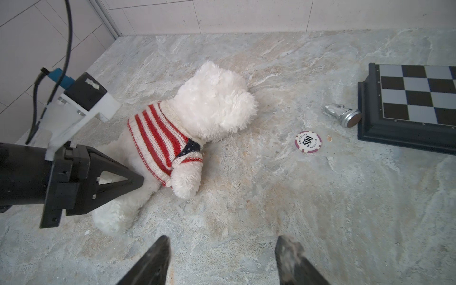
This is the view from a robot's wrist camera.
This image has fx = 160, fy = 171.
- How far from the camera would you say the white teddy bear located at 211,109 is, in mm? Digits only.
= 240
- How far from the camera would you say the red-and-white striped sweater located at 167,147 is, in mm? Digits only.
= 236
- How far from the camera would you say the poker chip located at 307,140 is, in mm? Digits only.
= 270
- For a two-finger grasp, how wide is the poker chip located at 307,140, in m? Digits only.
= 0.042
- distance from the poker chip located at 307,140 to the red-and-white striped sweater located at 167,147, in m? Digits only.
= 0.229
